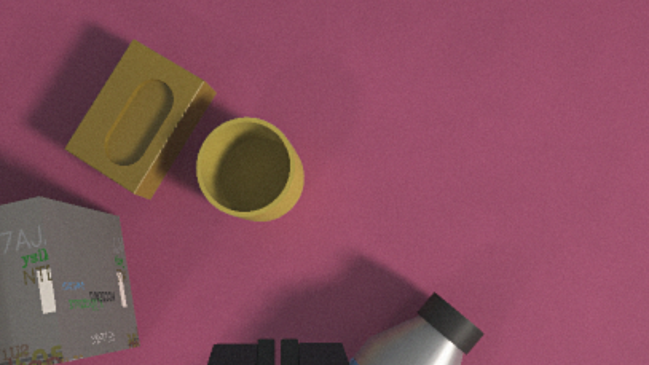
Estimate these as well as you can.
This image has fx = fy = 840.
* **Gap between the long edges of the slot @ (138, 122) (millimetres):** 23
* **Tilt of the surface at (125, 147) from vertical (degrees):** 90
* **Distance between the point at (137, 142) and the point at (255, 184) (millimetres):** 66
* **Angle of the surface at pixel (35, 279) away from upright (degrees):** 90
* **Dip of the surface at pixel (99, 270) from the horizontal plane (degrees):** 90
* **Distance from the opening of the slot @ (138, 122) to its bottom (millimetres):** 5
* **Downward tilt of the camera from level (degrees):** 81
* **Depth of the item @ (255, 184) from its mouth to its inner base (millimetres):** 40
